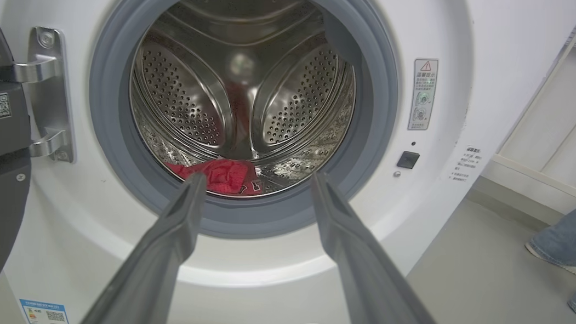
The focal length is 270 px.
<question>Is the spot at (33, 265) at less than 0.56 m from the camera? Write 1 for yes and 0 for no.</question>
<answer>1</answer>
<question>Is the spot at (317, 109) at less than 0.48 m from the camera? Write 1 for yes and 0 for no.</question>
<answer>0</answer>
<question>Is the spot at (267, 49) at less than 0.33 m from the camera? Write 1 for yes and 0 for no.</question>
<answer>0</answer>
<question>Is the spot at (313, 51) at less than 1 m from the camera? Write 1 for yes and 0 for no.</question>
<answer>1</answer>
<question>Is the spot at (88, 284) at less than 0.1 m from the camera? Write 1 for yes and 0 for no.</question>
<answer>0</answer>
<question>Is the spot at (358, 55) at less than 0.7 m from the camera? Write 1 for yes and 0 for no.</question>
<answer>1</answer>
<question>What's the camera depth reading for the spot at (245, 68)?</question>
<answer>0.631 m.</answer>
